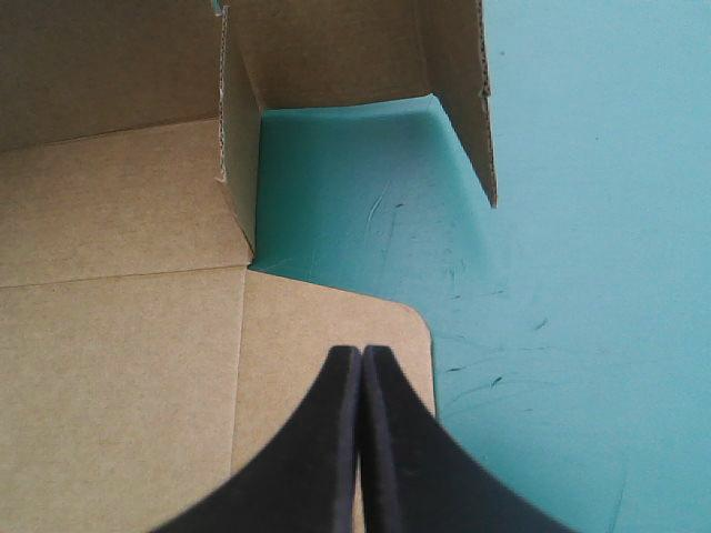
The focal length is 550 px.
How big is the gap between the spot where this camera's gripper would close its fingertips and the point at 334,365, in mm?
19

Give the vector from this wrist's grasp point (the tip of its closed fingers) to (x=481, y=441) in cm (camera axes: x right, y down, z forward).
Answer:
(5.3, 5.3, 11.2)

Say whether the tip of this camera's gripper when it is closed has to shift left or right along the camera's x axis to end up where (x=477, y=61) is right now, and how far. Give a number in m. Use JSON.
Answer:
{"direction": "right", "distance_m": 0.046}

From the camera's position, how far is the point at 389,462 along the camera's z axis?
7.6 centimetres

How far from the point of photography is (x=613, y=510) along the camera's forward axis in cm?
21.5

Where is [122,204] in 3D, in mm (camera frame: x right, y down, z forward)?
(-132, -20, 314)

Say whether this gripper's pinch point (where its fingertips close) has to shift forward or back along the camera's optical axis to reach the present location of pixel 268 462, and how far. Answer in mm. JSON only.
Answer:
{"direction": "back", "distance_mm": 48}

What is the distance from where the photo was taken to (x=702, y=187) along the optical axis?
257 millimetres

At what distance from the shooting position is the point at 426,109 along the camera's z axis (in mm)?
308

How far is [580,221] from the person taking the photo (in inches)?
10.38

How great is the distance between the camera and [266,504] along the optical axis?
0.06 meters

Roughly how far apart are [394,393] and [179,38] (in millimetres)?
232

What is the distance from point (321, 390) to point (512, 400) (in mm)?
165

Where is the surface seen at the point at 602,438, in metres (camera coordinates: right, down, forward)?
(0.101, 0.080, 0.225)

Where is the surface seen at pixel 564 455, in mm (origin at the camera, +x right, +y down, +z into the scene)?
(86, 88, 226)

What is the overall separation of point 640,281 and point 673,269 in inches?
0.60

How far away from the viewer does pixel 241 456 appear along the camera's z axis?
0.799 ft

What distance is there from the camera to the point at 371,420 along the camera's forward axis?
9.1 centimetres

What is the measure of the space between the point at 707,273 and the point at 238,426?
0.22 m

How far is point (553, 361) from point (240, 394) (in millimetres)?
141

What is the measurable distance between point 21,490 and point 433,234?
231 mm

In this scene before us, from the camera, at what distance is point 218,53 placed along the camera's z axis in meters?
0.28
